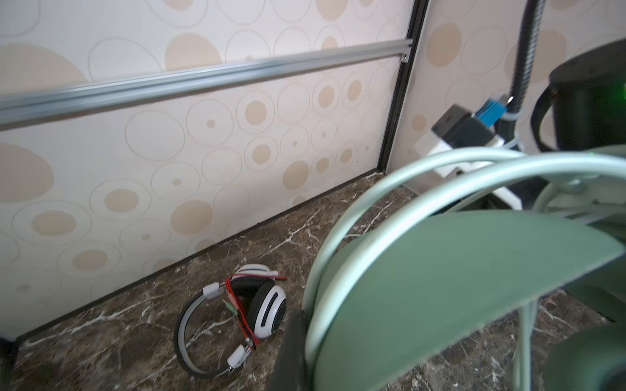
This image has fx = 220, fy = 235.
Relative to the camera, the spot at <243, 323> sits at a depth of 43 cm.
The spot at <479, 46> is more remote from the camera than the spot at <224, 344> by 12 cm.
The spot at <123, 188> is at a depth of 47 cm.
